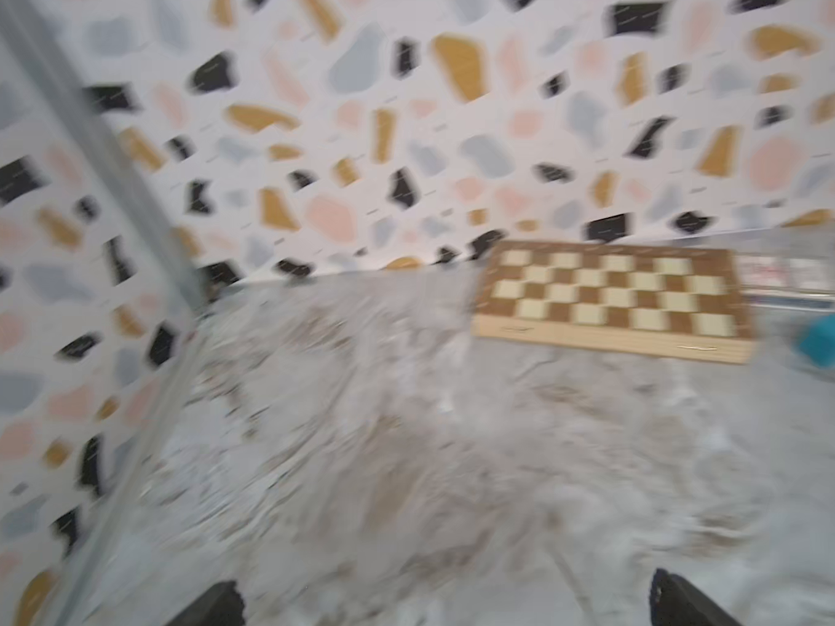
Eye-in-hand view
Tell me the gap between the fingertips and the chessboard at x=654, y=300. 35.5 centimeters.
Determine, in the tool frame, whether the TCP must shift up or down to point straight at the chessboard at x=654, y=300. Down.
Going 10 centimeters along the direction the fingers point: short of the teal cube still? Yes.
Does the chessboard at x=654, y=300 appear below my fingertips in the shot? No.
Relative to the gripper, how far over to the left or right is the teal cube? 30.9 centimeters to the right.
